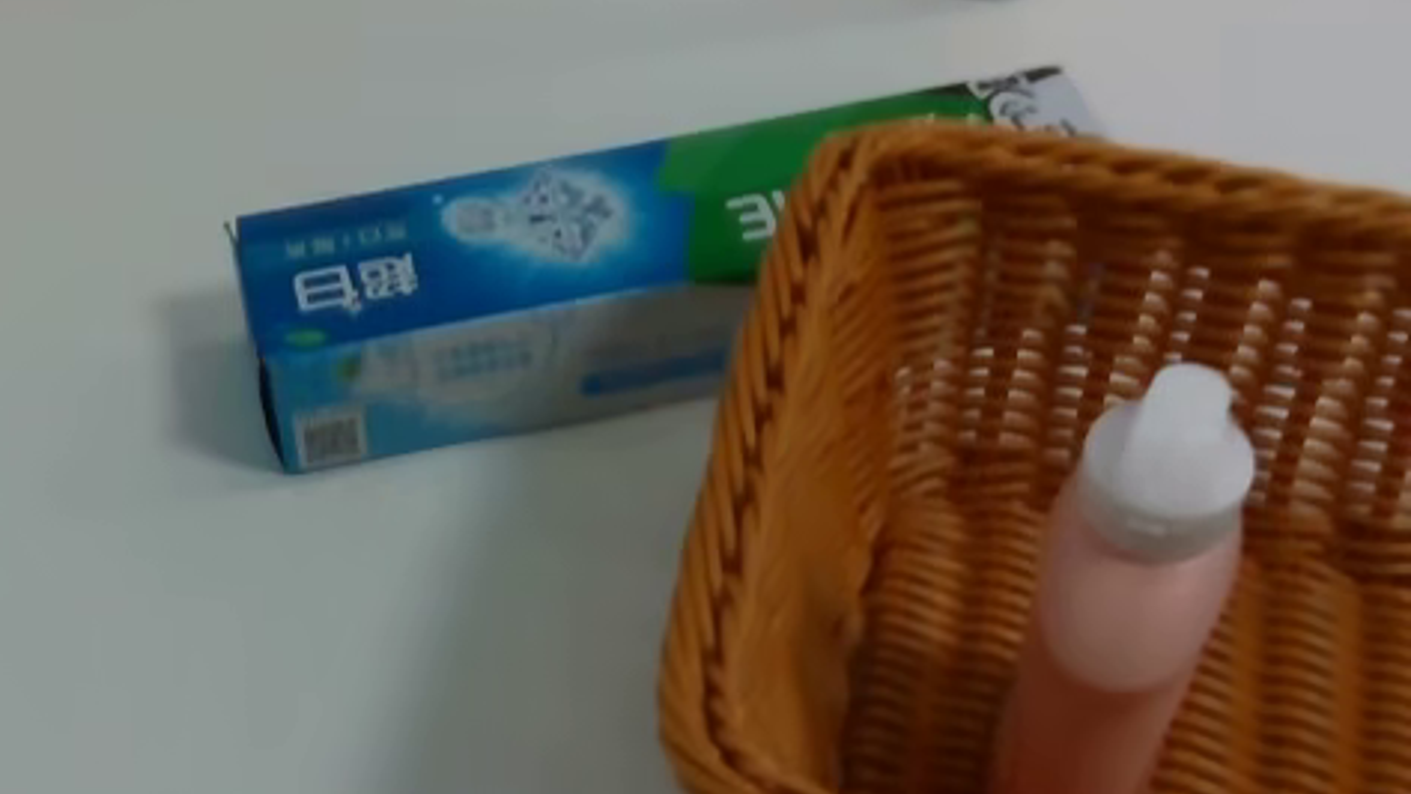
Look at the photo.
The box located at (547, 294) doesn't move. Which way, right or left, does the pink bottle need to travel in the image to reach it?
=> Left.
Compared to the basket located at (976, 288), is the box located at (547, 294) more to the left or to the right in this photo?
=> Left.
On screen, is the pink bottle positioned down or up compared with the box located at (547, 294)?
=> Down.
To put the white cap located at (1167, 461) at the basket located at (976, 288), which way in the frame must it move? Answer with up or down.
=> Up.
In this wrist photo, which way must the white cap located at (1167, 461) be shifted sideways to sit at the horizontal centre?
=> Left.
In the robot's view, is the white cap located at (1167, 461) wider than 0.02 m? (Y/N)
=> Y.
